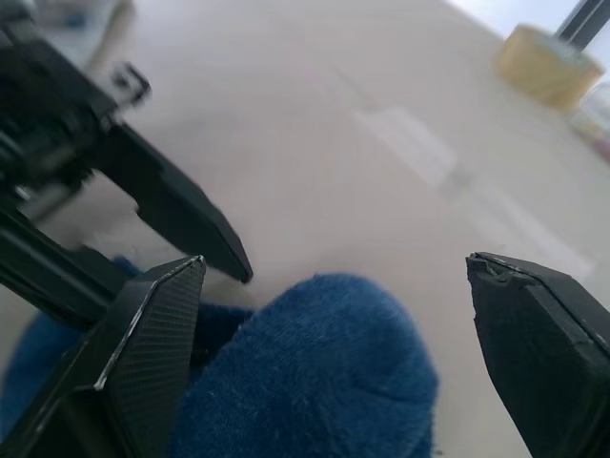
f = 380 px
Q: The surface at (53, 375) is how far from the camera in cm? No need to be exact.
A: 6 centimetres
Q: What is the depth value of the surface at (143, 276) in cm? No need to be exact.
A: 8 centimetres
Q: Camera-to-surface at (274, 386) range in cm? No need to be exact.
A: 11 centimetres
Q: What's the camera depth reading for the surface at (132, 305) in cm? No need to be exact.
A: 7 centimetres
Q: Give me the range from the camera to the surface at (146, 317). (in cm) No need to be exact.
A: 7 centimetres
